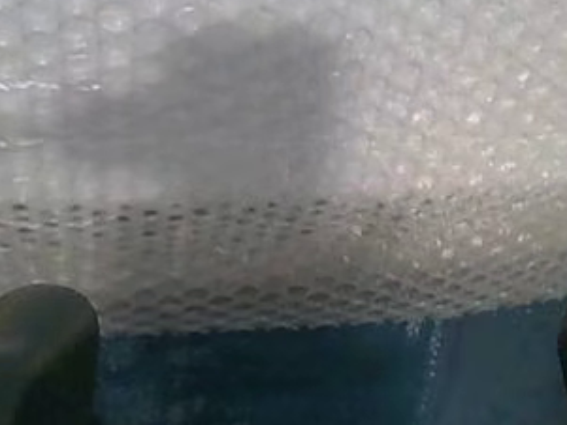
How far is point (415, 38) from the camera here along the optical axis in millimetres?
199

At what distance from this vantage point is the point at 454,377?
12.76 inches

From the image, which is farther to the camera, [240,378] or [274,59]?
[240,378]

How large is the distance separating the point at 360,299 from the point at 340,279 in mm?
18

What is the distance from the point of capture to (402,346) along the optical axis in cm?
30.5

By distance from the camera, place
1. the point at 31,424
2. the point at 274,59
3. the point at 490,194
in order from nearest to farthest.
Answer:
the point at 31,424 < the point at 274,59 < the point at 490,194

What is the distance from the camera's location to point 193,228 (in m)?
0.235

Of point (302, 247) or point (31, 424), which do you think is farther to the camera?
point (302, 247)

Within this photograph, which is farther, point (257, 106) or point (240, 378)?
point (240, 378)

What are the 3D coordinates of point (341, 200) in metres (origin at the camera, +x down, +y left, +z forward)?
(-0.003, -0.019, 0.237)

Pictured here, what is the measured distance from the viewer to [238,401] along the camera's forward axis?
1.025ft

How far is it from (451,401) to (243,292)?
0.412ft

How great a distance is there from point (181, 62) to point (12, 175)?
5.9 cm

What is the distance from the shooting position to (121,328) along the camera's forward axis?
272mm

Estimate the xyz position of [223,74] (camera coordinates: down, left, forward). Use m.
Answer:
(-0.035, 0.015, 0.195)

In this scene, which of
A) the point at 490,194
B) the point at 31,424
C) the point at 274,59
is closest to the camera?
the point at 31,424

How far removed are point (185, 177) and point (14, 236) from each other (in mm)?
57

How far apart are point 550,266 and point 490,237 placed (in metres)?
0.038

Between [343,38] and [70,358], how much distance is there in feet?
0.431

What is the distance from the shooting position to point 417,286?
277mm

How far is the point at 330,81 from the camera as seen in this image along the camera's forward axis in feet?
0.667

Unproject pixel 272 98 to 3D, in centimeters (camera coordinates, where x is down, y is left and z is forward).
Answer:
(-3.0, 0.3, 20.3)

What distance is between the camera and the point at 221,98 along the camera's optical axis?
0.657 ft
